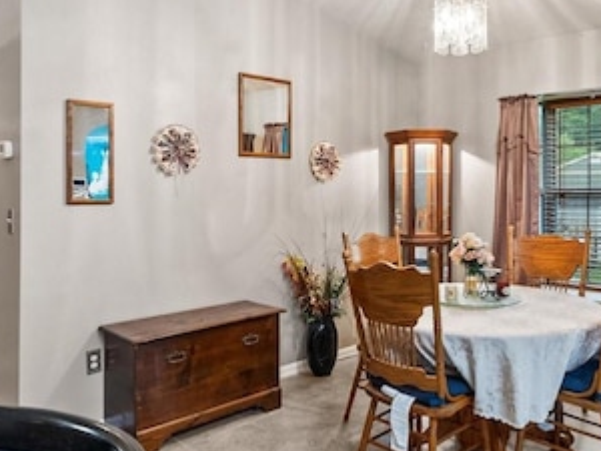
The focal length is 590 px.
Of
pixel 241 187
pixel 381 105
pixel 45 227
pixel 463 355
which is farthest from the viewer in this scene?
pixel 381 105

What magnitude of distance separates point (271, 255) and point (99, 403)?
1.43 metres

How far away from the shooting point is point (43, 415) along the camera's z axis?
1099 mm

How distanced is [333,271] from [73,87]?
7.52 ft

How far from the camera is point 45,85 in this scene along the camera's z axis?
312cm

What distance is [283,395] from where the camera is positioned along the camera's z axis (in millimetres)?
3978

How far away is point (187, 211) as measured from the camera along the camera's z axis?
374 cm

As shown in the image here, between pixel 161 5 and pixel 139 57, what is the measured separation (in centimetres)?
37

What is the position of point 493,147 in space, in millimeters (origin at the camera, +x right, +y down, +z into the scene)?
(1589, -648, 4664)

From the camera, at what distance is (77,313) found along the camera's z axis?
3323 mm

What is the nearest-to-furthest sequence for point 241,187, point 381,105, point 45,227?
point 45,227, point 241,187, point 381,105

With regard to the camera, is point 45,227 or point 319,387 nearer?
point 45,227

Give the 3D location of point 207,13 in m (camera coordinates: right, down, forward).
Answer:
(-0.60, -1.39, 3.75)

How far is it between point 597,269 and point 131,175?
10.9 ft

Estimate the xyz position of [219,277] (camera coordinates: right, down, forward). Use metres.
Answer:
(-0.52, 0.33, 3.93)

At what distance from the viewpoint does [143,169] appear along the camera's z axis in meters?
3.51

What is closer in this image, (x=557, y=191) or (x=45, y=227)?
(x=45, y=227)

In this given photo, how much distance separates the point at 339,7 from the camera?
434 centimetres

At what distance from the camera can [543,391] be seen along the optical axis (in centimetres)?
239

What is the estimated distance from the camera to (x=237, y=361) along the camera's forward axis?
356cm

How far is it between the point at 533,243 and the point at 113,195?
102 inches

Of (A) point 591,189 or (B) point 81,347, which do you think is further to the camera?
(A) point 591,189

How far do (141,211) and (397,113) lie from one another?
8.48 ft
